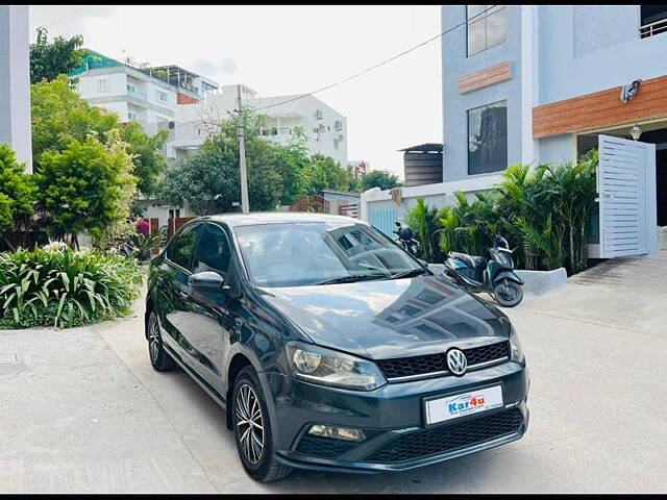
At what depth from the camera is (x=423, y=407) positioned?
2.85m

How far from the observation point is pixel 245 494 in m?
3.12

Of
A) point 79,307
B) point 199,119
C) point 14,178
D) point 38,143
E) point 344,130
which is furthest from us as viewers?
point 344,130

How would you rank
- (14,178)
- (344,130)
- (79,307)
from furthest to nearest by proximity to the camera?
(344,130) → (14,178) → (79,307)

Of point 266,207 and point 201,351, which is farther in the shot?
point 266,207

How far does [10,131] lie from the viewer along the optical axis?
12.1 meters

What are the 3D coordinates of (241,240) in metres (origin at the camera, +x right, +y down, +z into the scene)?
(-0.65, -0.07, 4.16)

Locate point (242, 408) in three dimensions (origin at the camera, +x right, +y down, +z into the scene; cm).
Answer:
(-53, 92, 339)

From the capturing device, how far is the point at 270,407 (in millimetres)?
3057

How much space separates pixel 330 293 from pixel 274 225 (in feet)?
3.27

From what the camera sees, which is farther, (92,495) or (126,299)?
(126,299)

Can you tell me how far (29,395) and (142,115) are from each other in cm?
5059

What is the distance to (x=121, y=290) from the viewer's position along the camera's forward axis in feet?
28.1

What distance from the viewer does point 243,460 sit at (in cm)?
337

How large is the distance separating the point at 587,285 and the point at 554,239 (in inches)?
41.0

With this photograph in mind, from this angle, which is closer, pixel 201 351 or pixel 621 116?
pixel 201 351

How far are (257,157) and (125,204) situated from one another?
15.8 m

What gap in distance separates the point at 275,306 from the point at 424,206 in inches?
381

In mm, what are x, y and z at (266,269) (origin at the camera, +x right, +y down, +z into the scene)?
(-447, 128, 3896)

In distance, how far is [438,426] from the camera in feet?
9.48

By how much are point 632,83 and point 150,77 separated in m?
49.9

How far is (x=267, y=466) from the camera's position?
123 inches

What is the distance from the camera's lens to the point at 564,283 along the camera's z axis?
9516 mm
